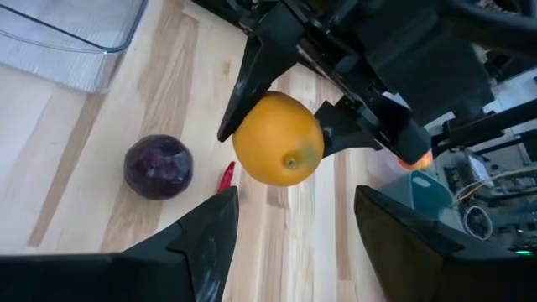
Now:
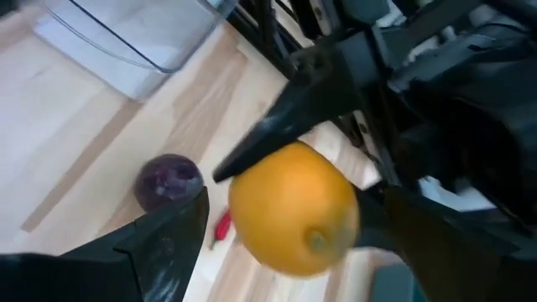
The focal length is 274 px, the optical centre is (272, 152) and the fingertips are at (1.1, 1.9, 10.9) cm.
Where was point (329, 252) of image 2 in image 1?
[302, 167]
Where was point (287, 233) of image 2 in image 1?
[272, 161]
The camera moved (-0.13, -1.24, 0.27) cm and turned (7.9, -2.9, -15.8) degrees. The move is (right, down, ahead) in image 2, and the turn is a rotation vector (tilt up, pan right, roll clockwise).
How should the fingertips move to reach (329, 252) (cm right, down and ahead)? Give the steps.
Same point in image 1: (302, 167)
Lens distortion: small
With the camera's turn undone = (302, 167) rotated by (-7.9, 2.9, 15.8) degrees = (306, 215)
Shift in y = 215 - 252 = -37 px
Pixels from centre = 215 - 152 = 63 px
Depth = (focal length * move down - pixels from centre * move ahead) / shift = (274 * (-1.24) - 63 * 0.27) / (-37) = (-339.76 - 17.01) / (-37) = -356.77 / (-37) = 9.6 cm
Right of the camera = (x - centre x) * depth / focal length = (329 - 272) * 9.6 / 274 = 2.0 cm
Down from the camera = (y - centre y) * depth / focal length = (252 - 152) * 9.6 / 274 = 3.5 cm
Offset = (right, down, depth) - fingertips = (2.0, 3.5, 9.6) - (1.1, 1.9, 10.9) = (0.9, 1.6, -1.3) cm
If I closed now, would that point be between the fingertips? maybe
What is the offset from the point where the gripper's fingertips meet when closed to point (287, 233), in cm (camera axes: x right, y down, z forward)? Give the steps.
Same point in image 1: (272, 161)
Lens distortion: small
With the camera's turn undone = (272, 161) rotated by (-7.9, 2.9, 15.8) degrees = (278, 200)
Shift in y = 200 - 233 = -33 px
Pixels from centre = 200 - 152 = 48 px
Depth = (focal length * move down - pixels from centre * move ahead) / shift = (274 * (-1.24) - 48 * 0.27) / (-33) = (-339.76 - 12.96) / (-33) = -352.72 / (-33) = 10.7 cm
Right of the camera = (x - centre x) * depth / focal length = (287 - 272) * 10.7 / 274 = 0.6 cm
Down from the camera = (y - centre y) * depth / focal length = (233 - 152) * 10.7 / 274 = 3.2 cm
Offset = (right, down, depth) - fingertips = (0.6, 3.2, 10.7) - (1.1, 1.9, 10.9) = (-0.5, 1.3, -0.2) cm
If I closed now, would that point be between the fingertips? maybe
